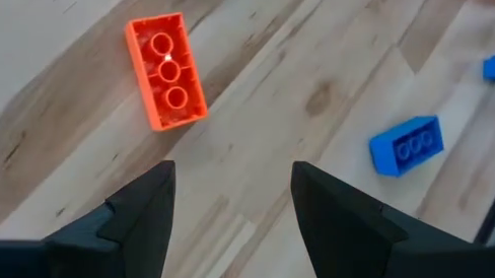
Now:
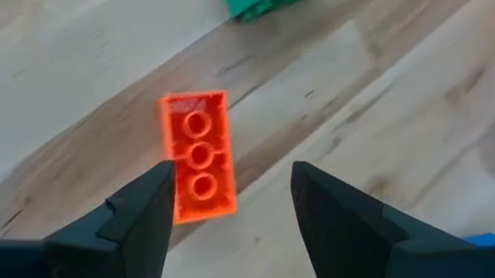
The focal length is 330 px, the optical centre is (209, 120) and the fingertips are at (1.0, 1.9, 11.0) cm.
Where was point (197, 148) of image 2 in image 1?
[165, 65]
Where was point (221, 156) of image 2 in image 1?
[188, 71]
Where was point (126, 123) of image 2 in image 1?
[98, 56]
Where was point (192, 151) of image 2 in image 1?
[161, 68]
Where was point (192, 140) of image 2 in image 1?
[160, 58]
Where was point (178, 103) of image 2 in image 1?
[142, 27]
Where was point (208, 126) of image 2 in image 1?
[171, 45]
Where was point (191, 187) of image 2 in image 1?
[166, 99]
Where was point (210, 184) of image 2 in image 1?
[182, 95]
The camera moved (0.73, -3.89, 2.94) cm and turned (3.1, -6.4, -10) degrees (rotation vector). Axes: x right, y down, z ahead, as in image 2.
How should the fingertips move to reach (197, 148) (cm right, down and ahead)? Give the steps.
Same point in image 1: (165, 65)
Lens distortion: small
Corrected for the turn = (165, 65) rotated by (-3.1, 6.4, 10) degrees = (211, 80)
Shift in y = 80 - 148 = -68 px
Pixels from centre = 80 - 120 = -40 px
Depth = (focal length * move down - pixels from centre * move ahead) / shift = (330 * (-3.89) - (-40) * 2.94) / (-68) = (-1283.7 - (-117.6)) / (-68) = -1166.1 / (-68) = 17.1 cm
Right of the camera = (x - centre x) * depth / focal length = (197 - 209) * 17.1 / 330 = -0.6 cm
Down from the camera = (y - centre y) * depth / focal length = (148 - 120) * 17.1 / 330 = 1.5 cm
From the fingertips = (right, down, depth) - fingertips = (-0.6, 1.5, 17.1) - (1.0, 1.9, 11.0) = (-1.6, -0.4, 6.1) cm
Between the fingers? no
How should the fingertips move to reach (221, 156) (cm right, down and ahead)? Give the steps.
Same point in image 1: (188, 71)
Lens distortion: small
Corrected for the turn = (188, 71) rotated by (-3.1, 6.4, 10) degrees = (232, 89)
Shift in y = 89 - 156 = -67 px
Pixels from centre = 89 - 120 = -31 px
Depth = (focal length * move down - pixels from centre * move ahead) / shift = (330 * (-3.89) - (-31) * 2.94) / (-67) = (-1283.7 - (-91.14)) / (-67) = -1192.56 / (-67) = 17.8 cm
Right of the camera = (x - centre x) * depth / focal length = (221 - 209) * 17.8 / 330 = 0.6 cm
Down from the camera = (y - centre y) * depth / focal length = (156 - 120) * 17.8 / 330 = 1.9 cm
From the fingertips = (right, down, depth) - fingertips = (0.6, 1.9, 17.8) - (1.0, 1.9, 11.0) = (-0.4, 0.0, 6.8) cm
Between the fingers? no
